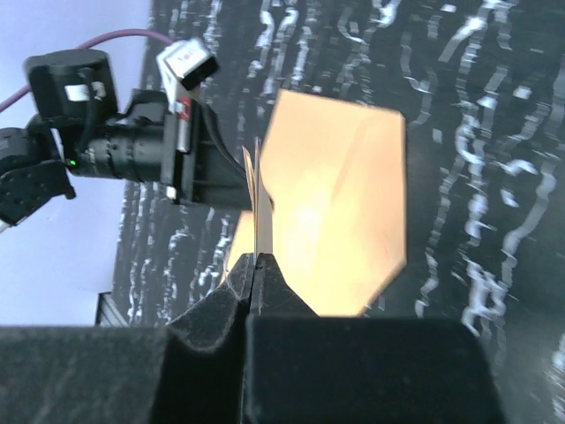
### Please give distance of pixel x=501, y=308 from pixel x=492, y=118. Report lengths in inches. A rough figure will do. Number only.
5

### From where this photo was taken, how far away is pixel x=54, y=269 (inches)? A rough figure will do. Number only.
31

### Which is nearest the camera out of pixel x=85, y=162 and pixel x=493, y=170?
pixel x=493, y=170

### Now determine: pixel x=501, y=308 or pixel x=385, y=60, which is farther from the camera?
pixel x=385, y=60

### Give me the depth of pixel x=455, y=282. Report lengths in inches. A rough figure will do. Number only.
11

